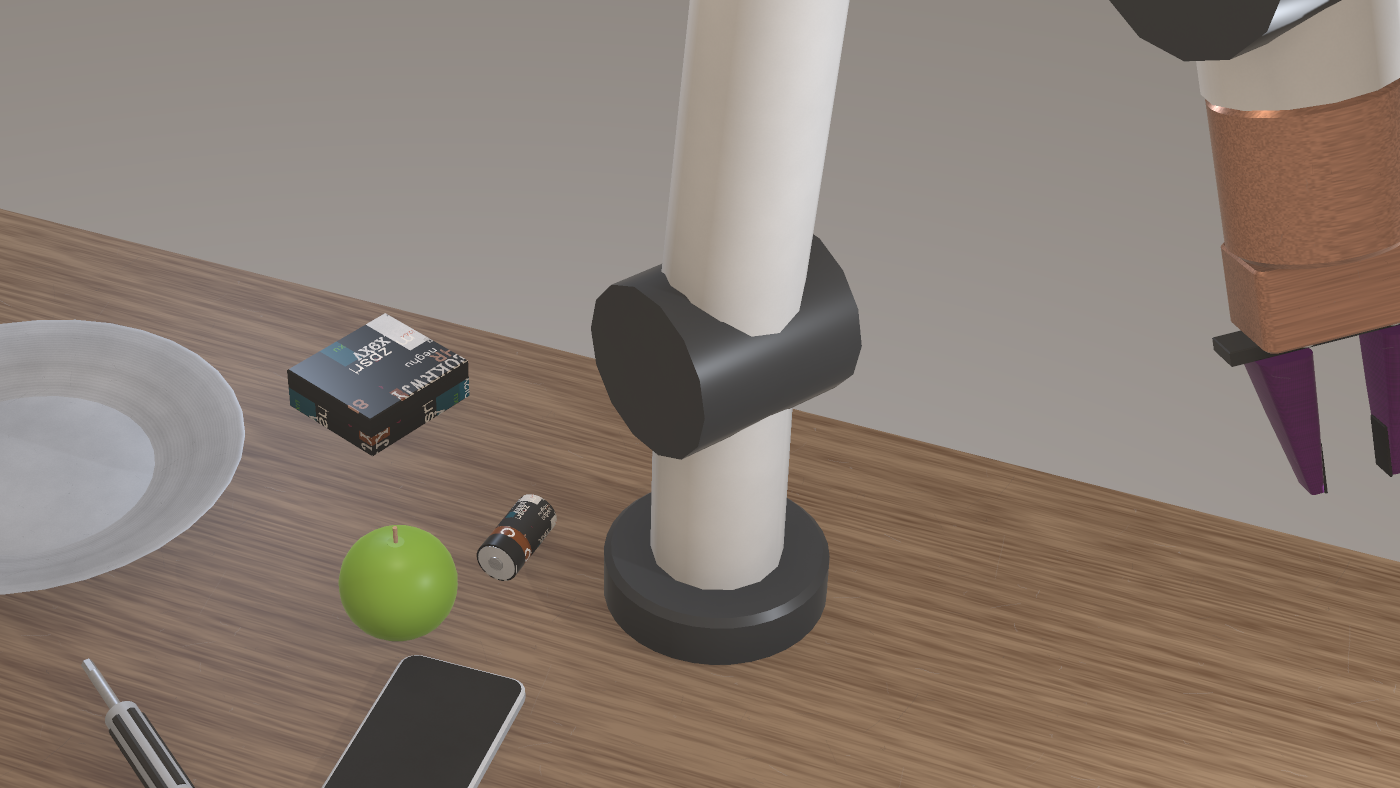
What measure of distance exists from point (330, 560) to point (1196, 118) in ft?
7.641

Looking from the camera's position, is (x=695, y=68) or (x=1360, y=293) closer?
(x=1360, y=293)

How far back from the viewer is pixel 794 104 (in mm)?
1137

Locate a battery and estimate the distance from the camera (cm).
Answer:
(516,537), 138.2 cm

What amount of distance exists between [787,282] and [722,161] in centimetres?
8.5

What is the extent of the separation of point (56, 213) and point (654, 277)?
214.0cm

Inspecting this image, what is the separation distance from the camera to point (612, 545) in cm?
136.3

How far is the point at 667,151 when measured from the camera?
337.0 cm

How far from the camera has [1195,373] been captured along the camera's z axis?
2.993 m

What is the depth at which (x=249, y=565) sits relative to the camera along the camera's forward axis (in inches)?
54.87

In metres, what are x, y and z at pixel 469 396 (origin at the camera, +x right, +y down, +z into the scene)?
(-0.144, 0.002, 1.526)

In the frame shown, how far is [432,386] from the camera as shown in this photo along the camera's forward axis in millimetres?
1491

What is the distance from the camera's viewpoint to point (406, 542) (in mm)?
1323

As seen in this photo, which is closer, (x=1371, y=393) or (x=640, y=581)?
(x=1371, y=393)

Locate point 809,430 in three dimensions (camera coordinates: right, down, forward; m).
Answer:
(0.068, 0.023, 1.508)

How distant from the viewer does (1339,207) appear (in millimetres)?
869

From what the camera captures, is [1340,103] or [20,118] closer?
[1340,103]

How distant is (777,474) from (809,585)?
0.073m
